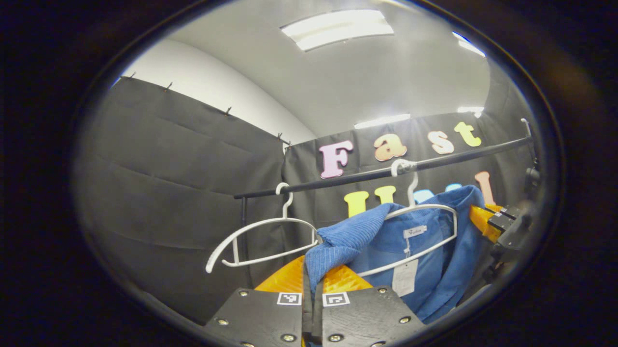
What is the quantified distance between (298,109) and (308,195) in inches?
84.23

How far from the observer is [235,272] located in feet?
2.320

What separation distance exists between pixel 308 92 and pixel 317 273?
2.620 m

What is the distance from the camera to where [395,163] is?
0.237m

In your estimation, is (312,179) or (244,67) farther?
(244,67)

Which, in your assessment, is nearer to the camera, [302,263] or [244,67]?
[302,263]

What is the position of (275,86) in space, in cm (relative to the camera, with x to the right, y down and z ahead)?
(-51.5, -159.8, 202.5)

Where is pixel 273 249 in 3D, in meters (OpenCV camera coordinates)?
(-0.245, 0.591, 0.945)

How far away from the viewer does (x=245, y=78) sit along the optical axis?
5.668ft

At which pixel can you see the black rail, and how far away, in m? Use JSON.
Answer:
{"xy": [376, 172], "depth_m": 0.263}

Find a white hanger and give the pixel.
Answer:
(455, 222)

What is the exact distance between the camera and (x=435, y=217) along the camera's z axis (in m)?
0.205

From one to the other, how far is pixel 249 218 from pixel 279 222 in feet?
0.727

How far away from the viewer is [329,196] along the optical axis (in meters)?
1.017

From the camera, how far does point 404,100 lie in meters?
1.968

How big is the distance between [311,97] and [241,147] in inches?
70.65

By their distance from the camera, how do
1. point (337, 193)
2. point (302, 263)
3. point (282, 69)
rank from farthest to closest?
point (282, 69) > point (337, 193) > point (302, 263)

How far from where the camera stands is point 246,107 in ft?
5.456

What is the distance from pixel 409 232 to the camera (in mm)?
196
